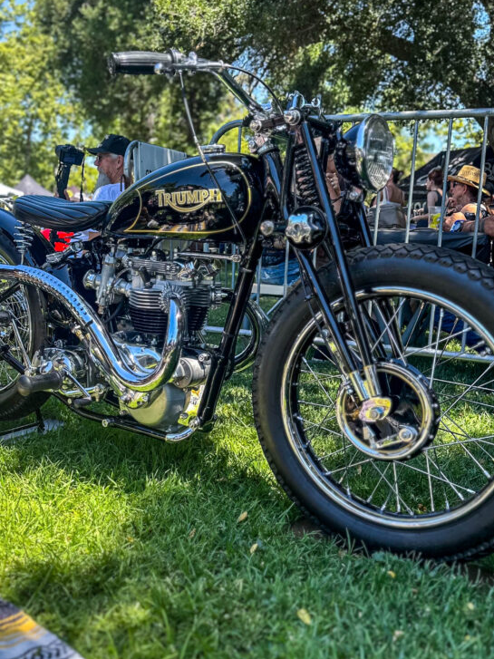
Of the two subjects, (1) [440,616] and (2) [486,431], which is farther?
(2) [486,431]

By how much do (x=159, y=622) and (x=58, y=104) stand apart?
30336 mm

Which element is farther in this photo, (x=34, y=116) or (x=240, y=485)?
(x=34, y=116)

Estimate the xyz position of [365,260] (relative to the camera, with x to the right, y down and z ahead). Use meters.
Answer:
(0.38, -0.22, 2.23)

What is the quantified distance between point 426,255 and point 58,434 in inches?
82.2

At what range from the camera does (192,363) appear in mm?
2638

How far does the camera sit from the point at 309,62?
14.3 meters

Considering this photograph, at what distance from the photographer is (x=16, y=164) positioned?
110ft

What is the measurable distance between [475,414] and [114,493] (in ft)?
6.88

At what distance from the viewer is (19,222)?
3305mm

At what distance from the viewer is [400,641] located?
6.00ft

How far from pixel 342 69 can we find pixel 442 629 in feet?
45.7

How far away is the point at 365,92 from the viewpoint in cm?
1428

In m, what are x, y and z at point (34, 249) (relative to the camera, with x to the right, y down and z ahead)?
(-1.03, -0.39, 3.29)

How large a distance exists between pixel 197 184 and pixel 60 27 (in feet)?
78.7

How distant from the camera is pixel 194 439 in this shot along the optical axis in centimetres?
337

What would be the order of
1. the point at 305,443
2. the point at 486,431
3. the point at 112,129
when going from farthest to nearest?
the point at 112,129 > the point at 486,431 > the point at 305,443

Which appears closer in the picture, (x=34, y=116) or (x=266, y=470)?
(x=266, y=470)

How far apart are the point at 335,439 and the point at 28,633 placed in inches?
77.0

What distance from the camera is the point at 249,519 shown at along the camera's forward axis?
2.54 m

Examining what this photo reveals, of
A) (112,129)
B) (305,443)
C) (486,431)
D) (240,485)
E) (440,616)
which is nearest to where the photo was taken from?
(440,616)

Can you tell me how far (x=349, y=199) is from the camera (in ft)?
7.88

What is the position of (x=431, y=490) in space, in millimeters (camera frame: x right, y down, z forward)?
(615, 540, 2297)
